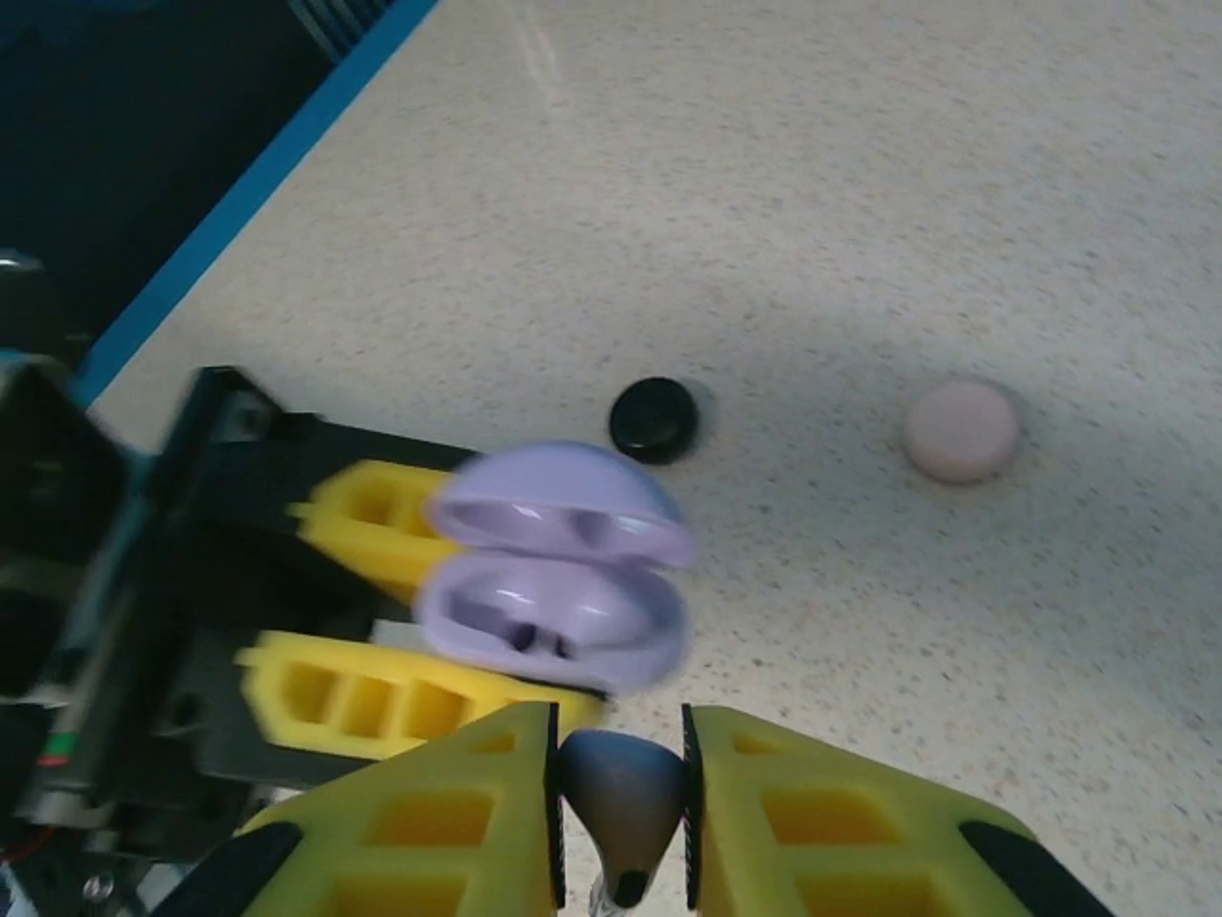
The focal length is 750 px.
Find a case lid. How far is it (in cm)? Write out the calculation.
Pixel: (569, 501)
Edges: (445, 487), (679, 512)
Apparent span = sqrt((679 - 445)^2 + (512 - 487)^2) = 235 px
True span ≈ 4.1 cm
Distance = focal length * true span / apparent span = 750 * 4.1 / 235 = 13.1 cm
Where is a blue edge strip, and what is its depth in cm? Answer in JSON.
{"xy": [340, 86], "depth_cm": 69.7}
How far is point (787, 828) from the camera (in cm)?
6.9
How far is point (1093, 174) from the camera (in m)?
0.390
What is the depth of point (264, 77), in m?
0.676
